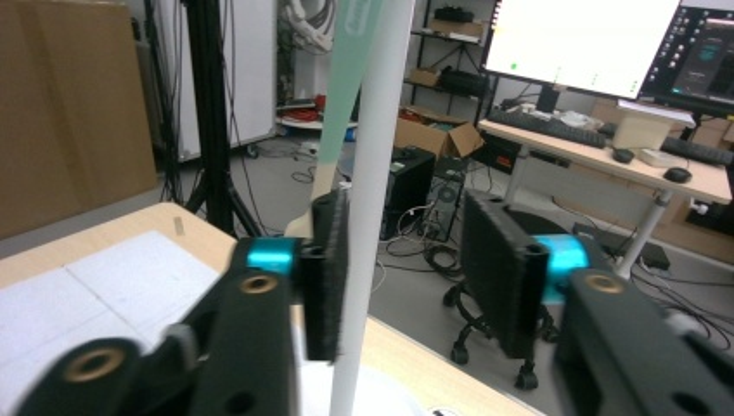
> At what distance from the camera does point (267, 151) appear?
2661 mm.
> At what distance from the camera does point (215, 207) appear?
1481 mm.
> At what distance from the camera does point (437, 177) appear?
1707 mm.
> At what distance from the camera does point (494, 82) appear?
2718 mm.
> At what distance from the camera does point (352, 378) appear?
284 mm.
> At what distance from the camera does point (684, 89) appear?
1363 mm.
